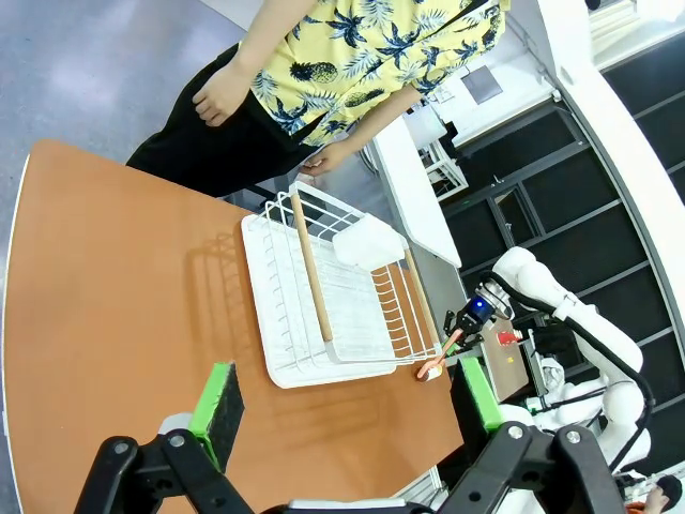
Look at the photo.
[request] Could you estimate how far the roller at x=434, y=369 is from the camera?
1. 49.2 cm
2. 11.2 cm
3. 103.5 cm
4. 23.4 cm
[reply] 3. 103.5 cm
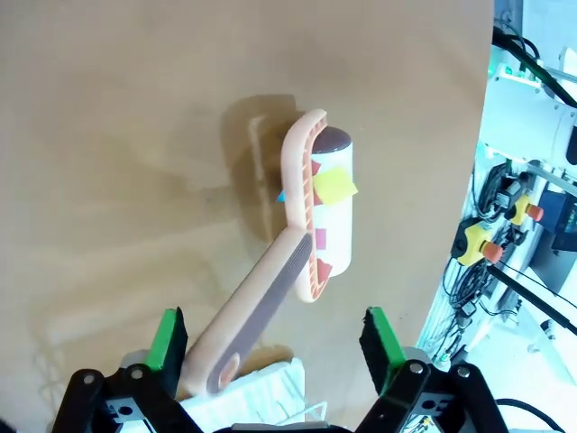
[request] Could you estimate how far the roller at x=329, y=213 is from the camera?
1. 19.9 cm
2. 4.4 cm
3. 2.1 cm
4. 9.4 cm
[reply] 1. 19.9 cm
